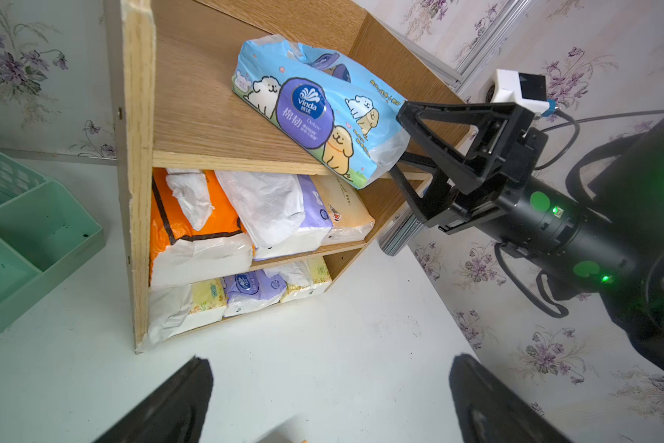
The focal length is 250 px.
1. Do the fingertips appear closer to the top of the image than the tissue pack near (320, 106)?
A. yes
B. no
B
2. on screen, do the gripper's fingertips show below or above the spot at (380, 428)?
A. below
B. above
B
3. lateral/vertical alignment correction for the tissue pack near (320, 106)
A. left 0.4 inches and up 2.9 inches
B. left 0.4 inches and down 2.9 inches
A
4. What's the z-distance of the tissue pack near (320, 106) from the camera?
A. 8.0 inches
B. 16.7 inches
A
